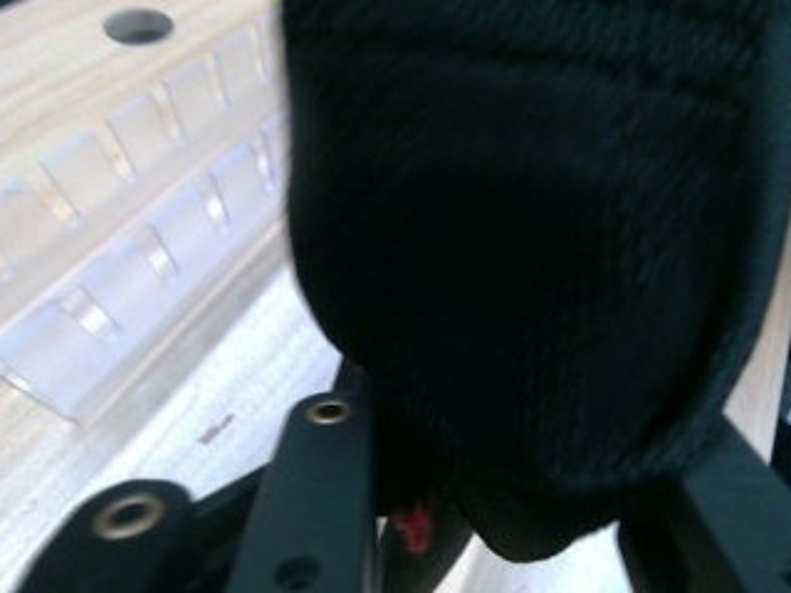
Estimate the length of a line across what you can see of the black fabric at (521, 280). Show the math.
Physical size ≈ 5.4 cm
Edge pixels: (300, 280), (772, 280)
Size in pixels = 772 − 300 = 472 px
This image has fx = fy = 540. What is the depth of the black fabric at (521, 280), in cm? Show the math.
Depth = focal length × physical size ÷ size in pixels = 540 × 5.4 ÷ 472 = 6.2 cm
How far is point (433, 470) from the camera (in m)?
0.08
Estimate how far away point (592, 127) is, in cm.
5.2
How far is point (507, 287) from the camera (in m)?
0.06
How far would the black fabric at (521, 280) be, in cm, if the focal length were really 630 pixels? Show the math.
Depth = focal length × physical size ÷ size in pixels = 630 × 5.4 ÷ 472 = 7.2 cm
